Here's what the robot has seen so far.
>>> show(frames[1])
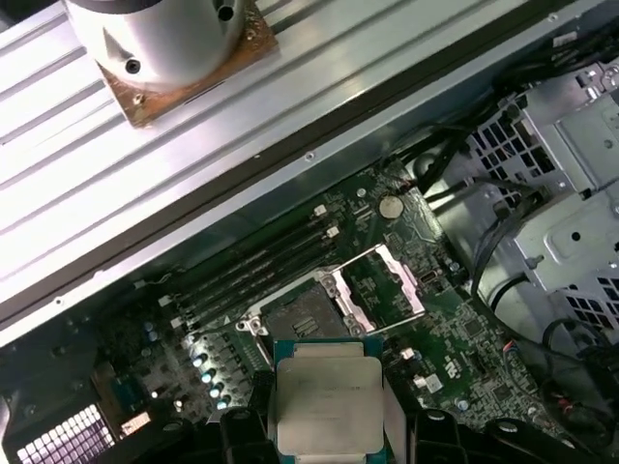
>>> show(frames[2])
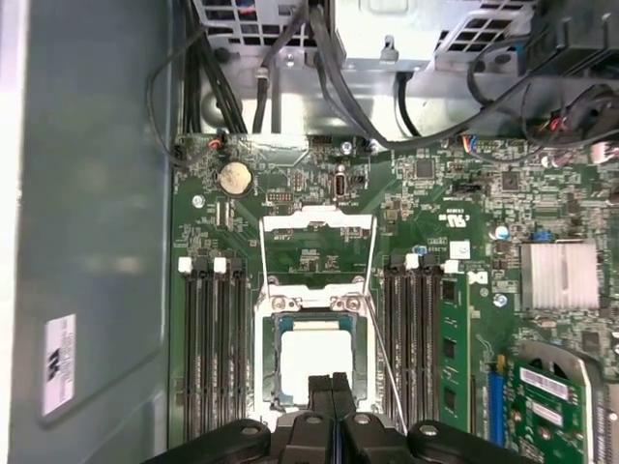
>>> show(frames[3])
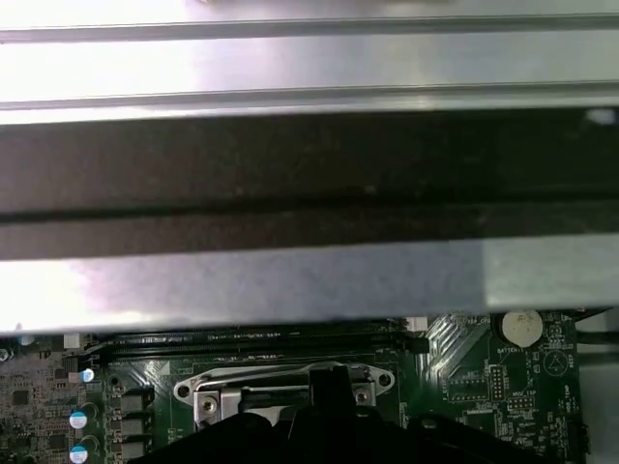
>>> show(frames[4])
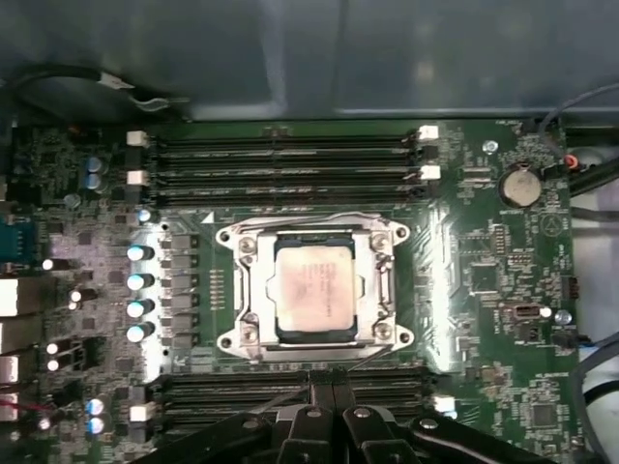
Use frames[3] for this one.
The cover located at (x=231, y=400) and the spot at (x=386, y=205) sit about 16.3 centimetres from each other.
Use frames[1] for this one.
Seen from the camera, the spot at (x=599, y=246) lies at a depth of 24.5 centimetres.
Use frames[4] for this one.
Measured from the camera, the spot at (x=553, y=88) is 18.3 centimetres away.
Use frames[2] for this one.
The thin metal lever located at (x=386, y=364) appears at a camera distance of 23.9 centimetres.
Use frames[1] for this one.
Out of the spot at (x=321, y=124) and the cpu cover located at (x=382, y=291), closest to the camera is the spot at (x=321, y=124).
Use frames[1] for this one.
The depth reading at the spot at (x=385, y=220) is 33.0 centimetres.
